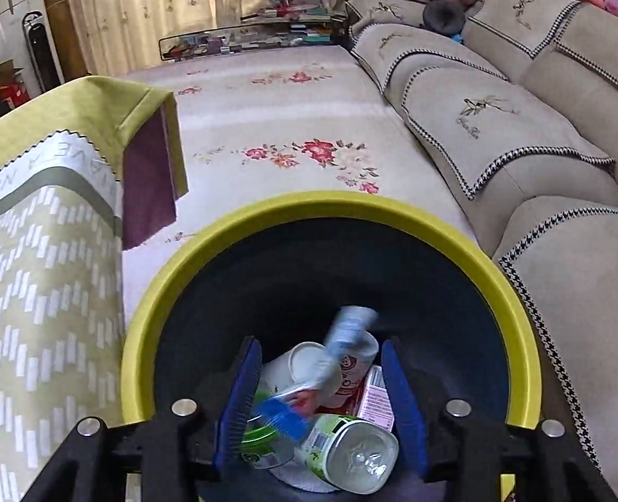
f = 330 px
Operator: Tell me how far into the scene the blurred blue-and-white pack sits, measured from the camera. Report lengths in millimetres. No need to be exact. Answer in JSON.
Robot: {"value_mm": 283}
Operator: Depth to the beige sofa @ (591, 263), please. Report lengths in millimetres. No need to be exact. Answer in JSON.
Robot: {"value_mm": 443}
